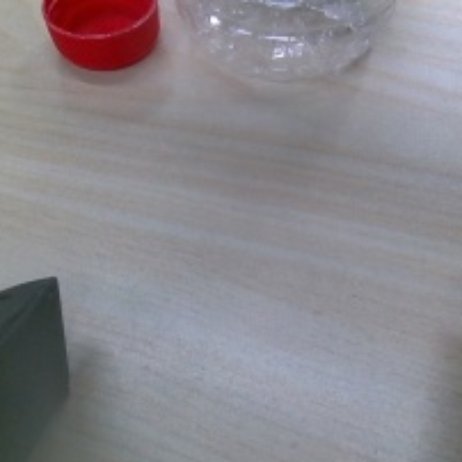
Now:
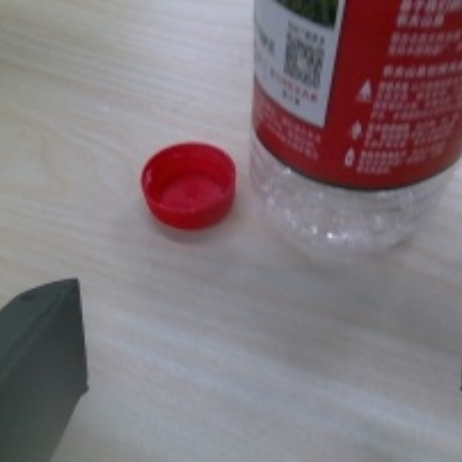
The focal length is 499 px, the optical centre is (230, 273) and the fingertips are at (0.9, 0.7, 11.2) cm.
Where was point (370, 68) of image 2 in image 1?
out of view
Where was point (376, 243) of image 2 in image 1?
[326, 67]
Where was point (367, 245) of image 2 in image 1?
[316, 70]
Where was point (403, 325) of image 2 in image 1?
[366, 148]
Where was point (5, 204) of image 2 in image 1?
out of view
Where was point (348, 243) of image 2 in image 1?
[295, 69]
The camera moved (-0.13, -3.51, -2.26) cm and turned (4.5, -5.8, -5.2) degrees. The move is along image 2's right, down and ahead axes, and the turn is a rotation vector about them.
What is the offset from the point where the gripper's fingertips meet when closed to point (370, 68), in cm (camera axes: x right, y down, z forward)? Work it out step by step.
In image 1: out of view, so can't triangulate
Estimated depth ≈ 10.4 cm
Right of the camera = (x − centre x) × depth ÷ focal length = (370 − 230) × 10.4 ÷ 499 = 2.9 cm
Down from the camera = (y − centre y) × depth ÷ focal length = (68 − 273) × 10.4 ÷ 499 = -4.3 cm
From the fingertips = (right, down, depth) − fingertips = (2.9, -4.3, 10.4) − (0.9, 0.7, 11.2) = (2.0, -5.0, -0.8) cm
Between the fingers? no
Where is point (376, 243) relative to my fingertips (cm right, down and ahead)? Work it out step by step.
In image 1: (326, 67)
Lens distortion: small
Corrected for the turn = (326, 67) rotated by (-4.5, 5.8, 5.2) degrees = (393, 118)
Parallax in y = 118 − 243 = -125 px
Pixels from centre = 118 − 273 = -155 px
Depth = (focal length × move down − pixels from centre × move ahead) ÷ parallax = (499 × (-3.51) − (-155) × (-2.26)) ÷ (-125) = (-1751.49 − 350.3) ÷ (-125) = -2101.79 ÷ (-125) = 16.8 cm
Right of the camera = (x − centre x) × depth ÷ focal length = (376 − 230) × 16.8 ÷ 499 = 4.9 cm
Down from the camera = (y − centre y) × depth ÷ focal length = (243 − 273) × 16.8 ÷ 499 = -1.0 cm
From the fingertips = (right, down, depth) − fingertips = (4.9, -1.0, 16.8) − (0.9, 0.7, 11.2) = (4.0, -1.7, 5.6) cm
Between the fingers? no
